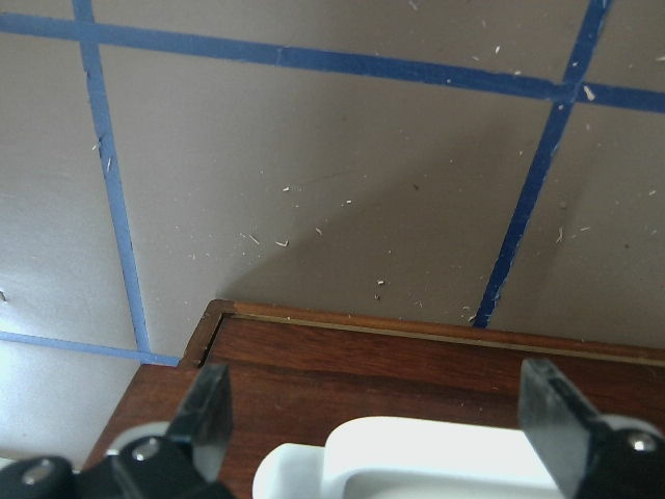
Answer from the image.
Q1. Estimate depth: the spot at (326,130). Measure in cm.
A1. roughly 25.8 cm

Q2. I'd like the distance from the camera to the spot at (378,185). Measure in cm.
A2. roughly 27.3 cm

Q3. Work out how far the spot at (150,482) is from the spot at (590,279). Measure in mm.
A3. roughly 279 mm

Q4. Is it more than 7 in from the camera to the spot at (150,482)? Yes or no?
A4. no

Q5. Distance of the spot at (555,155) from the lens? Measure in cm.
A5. roughly 25.3 cm

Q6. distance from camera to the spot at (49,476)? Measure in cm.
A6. roughly 9.0 cm

